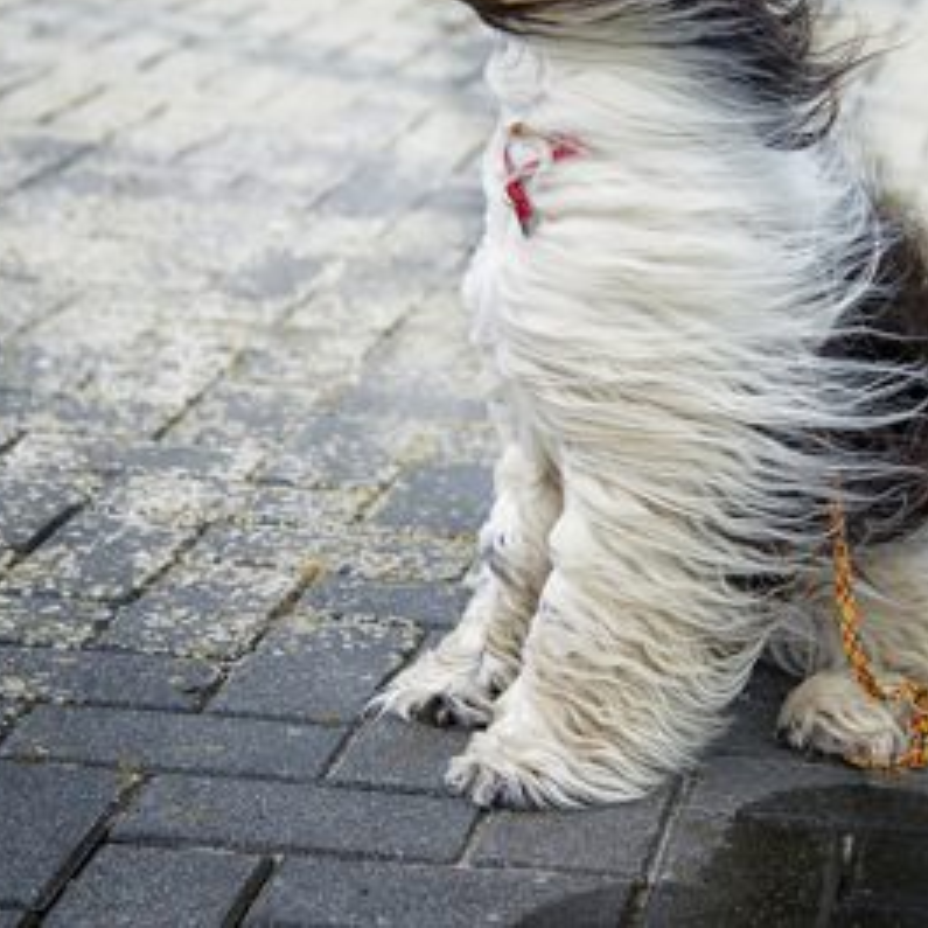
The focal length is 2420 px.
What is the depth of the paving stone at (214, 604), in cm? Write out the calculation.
Endpoints: (99, 638), (303, 567)
True span ≈ 34.9 cm
Span in pixels = √((303 - 99)² + (638 - 567)²) = 216 px
Depth = focal length · true span / span in pixels = 2420 · 34.9 / 216 = 391.0 cm
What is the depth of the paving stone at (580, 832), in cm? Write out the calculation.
Endpoints: (471, 849), (657, 833)
True span ≈ 24.4 cm
Span in pixels = √((657 - 471)² + (849 - 833)²) = 187 px
Depth = focal length · true span / span in pixels = 2420 · 24.4 / 187 = 315.8 cm
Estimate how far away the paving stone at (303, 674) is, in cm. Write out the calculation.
Endpoints: (211, 709), (422, 632)
True span ≈ 34.2 cm
Span in pixels = √((422 - 211)² + (709 - 632)²) = 225 px
Depth = focal length · true span / span in pixels = 2420 · 34.2 / 225 = 367.8 cm
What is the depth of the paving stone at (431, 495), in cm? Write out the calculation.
Endpoints: (387, 492), (488, 508)
True span ≈ 18.6 cm
Span in pixels = √((488 - 387)² + (508 - 492)²) = 102 px
Depth = focal length · true span / span in pixels = 2420 · 18.6 / 102 = 441.3 cm
